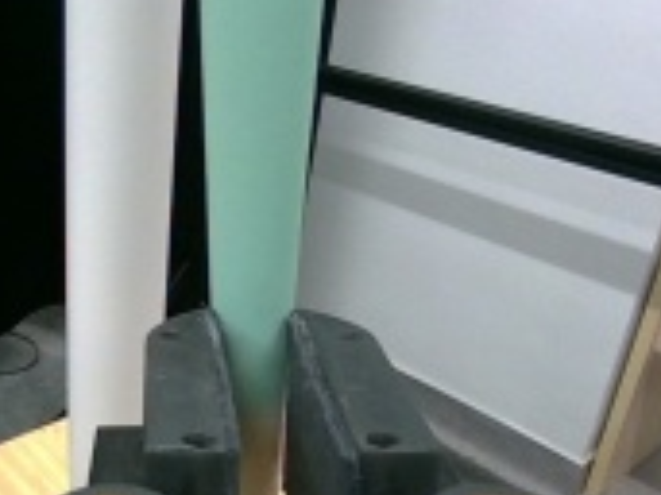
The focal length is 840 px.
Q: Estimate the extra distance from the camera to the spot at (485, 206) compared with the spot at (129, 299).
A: 5.0 feet.
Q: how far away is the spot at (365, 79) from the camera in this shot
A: It's 4.5 feet away.
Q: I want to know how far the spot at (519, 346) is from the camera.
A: I'd estimate 5.5 feet.
